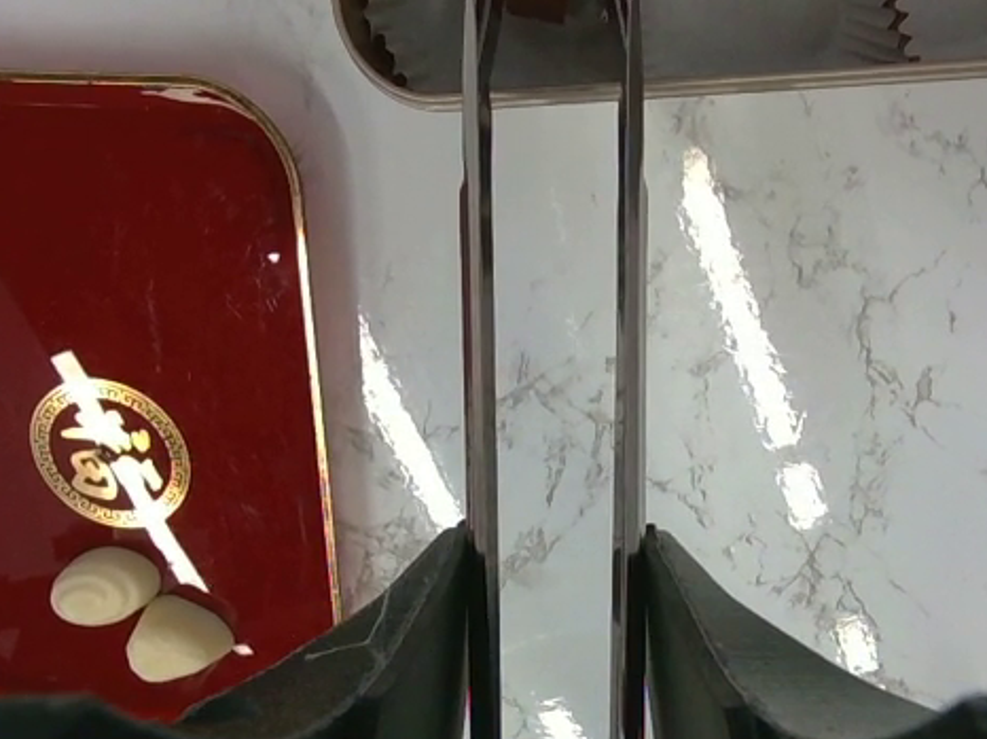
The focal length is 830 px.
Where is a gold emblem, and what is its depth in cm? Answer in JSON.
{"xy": [111, 452], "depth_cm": 28.0}
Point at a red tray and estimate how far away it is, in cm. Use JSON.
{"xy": [100, 246], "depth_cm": 25.4}
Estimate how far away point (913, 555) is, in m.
0.281
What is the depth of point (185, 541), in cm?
29.2
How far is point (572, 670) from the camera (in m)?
0.308
